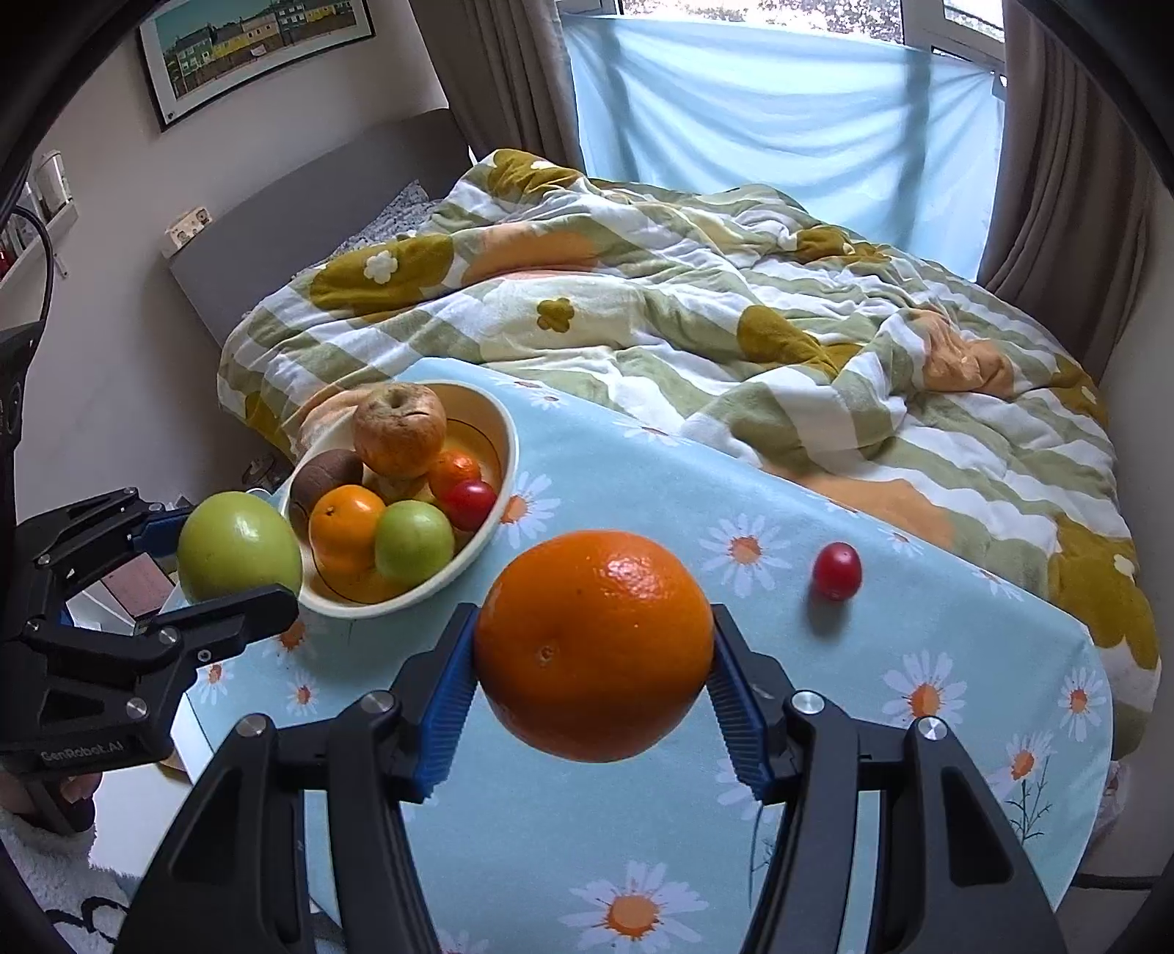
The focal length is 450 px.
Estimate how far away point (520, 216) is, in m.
0.835
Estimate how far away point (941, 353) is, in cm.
53.0
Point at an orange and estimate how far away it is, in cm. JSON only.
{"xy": [593, 641], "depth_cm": 8.6}
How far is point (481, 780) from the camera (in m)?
0.205
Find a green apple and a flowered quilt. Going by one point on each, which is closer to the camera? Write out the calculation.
Green apple: at (413, 534), depth ~ 23.8 cm
Flowered quilt: at (748, 310), depth ~ 60.2 cm
Depths: 23.8 < 60.2
Closer: green apple
